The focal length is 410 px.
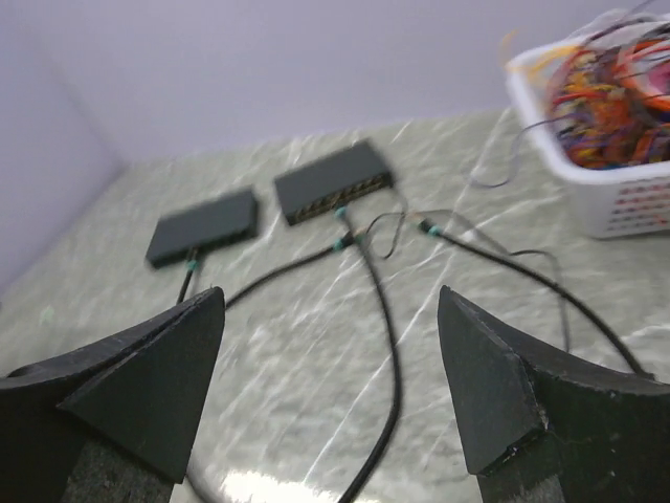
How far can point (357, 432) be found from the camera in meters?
0.331

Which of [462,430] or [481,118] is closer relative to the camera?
[462,430]

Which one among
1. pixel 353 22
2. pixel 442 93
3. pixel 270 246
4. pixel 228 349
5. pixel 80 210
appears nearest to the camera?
pixel 228 349

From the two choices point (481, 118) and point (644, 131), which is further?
point (481, 118)

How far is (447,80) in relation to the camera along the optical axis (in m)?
0.604

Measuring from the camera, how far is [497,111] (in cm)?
60.8

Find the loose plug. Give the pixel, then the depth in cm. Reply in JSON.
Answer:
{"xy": [424, 224], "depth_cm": 46.7}

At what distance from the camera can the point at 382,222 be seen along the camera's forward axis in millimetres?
506

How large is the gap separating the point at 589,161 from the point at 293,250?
33.1 centimetres

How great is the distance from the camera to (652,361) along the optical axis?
30.2 centimetres

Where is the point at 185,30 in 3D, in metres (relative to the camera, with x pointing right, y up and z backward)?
(-0.253, 0.352, -0.658)

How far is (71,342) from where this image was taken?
0.523 metres

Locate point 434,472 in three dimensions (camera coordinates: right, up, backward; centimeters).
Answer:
(6.6, -16.0, -29.3)

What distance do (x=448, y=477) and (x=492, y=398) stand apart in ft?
0.778

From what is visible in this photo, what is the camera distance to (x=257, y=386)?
0.391 meters

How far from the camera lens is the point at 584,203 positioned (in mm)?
351

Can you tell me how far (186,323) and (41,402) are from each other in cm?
5.4

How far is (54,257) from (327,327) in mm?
562
